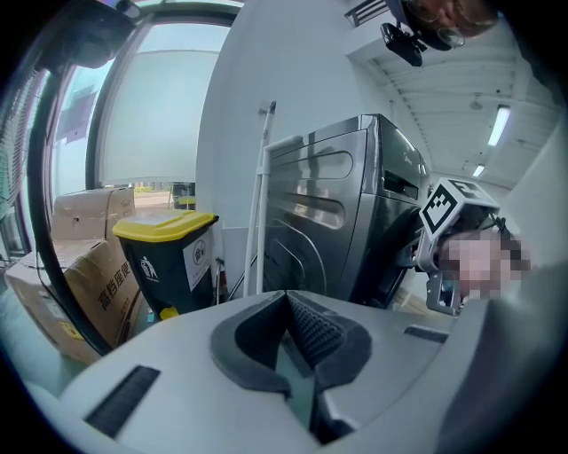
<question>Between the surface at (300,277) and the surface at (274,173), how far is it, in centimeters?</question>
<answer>38.1</answer>
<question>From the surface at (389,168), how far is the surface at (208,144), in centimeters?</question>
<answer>81.7</answer>
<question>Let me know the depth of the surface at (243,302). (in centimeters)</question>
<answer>8.7</answer>
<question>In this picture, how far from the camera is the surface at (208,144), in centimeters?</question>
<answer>61.4</answer>
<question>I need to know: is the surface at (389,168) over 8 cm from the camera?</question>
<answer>yes</answer>
